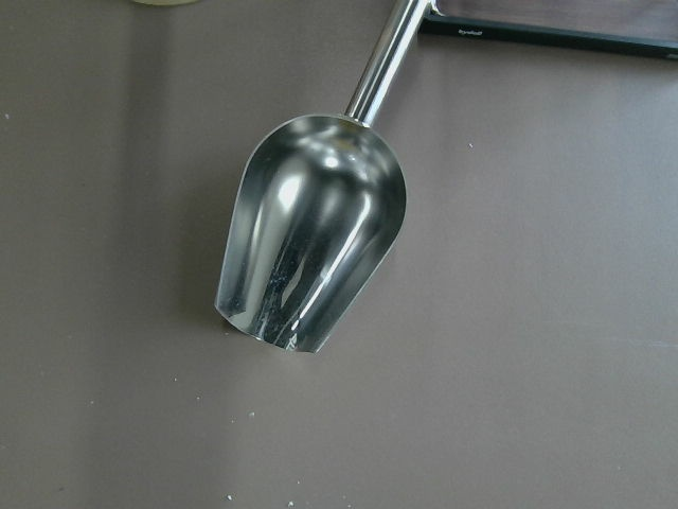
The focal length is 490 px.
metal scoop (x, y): (313, 249)
